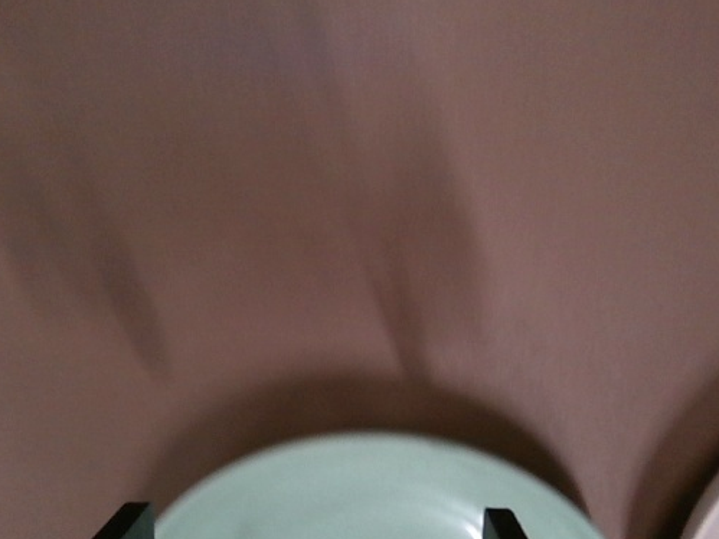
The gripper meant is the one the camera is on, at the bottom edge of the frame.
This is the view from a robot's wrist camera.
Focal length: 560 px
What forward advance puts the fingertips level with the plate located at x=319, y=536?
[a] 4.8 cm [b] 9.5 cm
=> [a] 4.8 cm
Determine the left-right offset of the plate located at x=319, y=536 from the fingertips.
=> left by 0.3 cm
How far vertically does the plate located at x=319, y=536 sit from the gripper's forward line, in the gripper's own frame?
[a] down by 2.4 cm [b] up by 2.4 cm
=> [a] down by 2.4 cm
